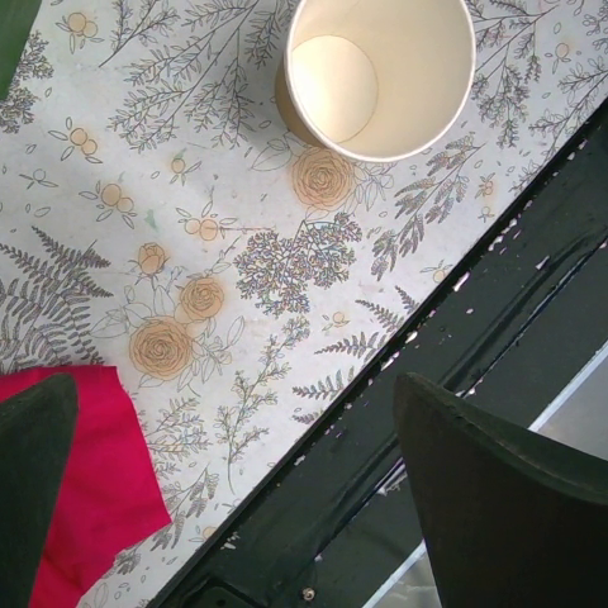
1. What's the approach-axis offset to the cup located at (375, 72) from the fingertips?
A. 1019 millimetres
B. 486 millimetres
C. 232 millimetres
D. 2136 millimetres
C. 232 millimetres
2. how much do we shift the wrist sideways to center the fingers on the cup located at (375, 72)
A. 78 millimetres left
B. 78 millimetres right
B. 78 millimetres right
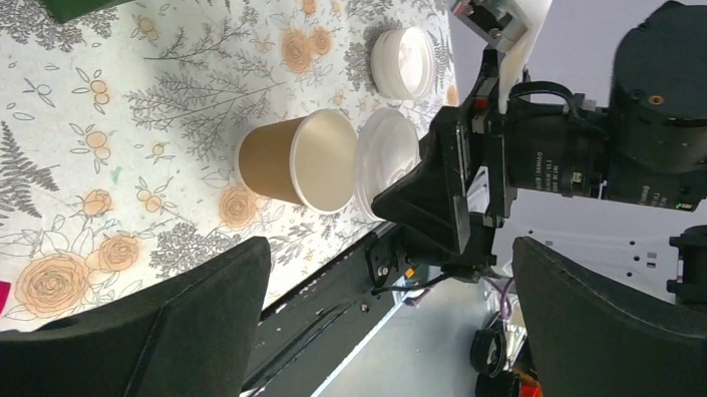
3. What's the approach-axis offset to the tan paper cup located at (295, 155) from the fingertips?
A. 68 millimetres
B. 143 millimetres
B. 143 millimetres
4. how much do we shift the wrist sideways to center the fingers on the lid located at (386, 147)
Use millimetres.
8 millimetres left
